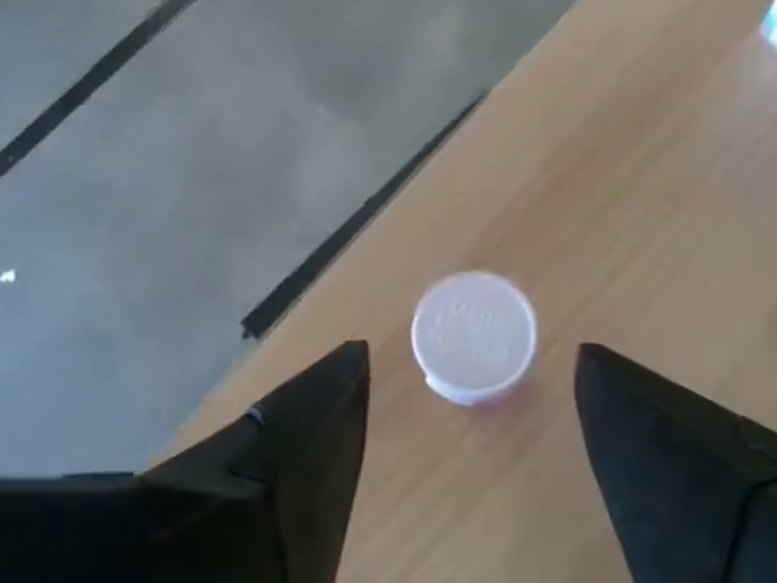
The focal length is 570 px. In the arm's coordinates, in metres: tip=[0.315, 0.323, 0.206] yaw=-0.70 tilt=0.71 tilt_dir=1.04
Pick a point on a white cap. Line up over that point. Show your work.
White cap: at (472, 320)
Where the gripper would land: (486, 376)
Offset right in the picture ≈ -0.002 m
Offset up in the picture ≈ 0.012 m
Picture right, in the arm's axes = (cos(yaw), sin(yaw)) = (cos(-0.70), sin(-0.70)) = (0.765, -0.644)
Picture up, in the arm's axes = (-sin(yaw), cos(yaw)) = (0.644, 0.765)
Move = offset right × picture right + offset up × picture up = -0.002 × (0.765, -0.644) + 0.012 × (0.644, 0.765) = (0.006, 0.010) m
New position = tip + move = (0.315, 0.323) + (0.006, 0.010) = (0.321, 0.333) m
Length of the move = √(0.006² + 0.010²) = 0.012 m
Lined up to begin with (within 0.02 m)? 0.012 < 0.02, so yes
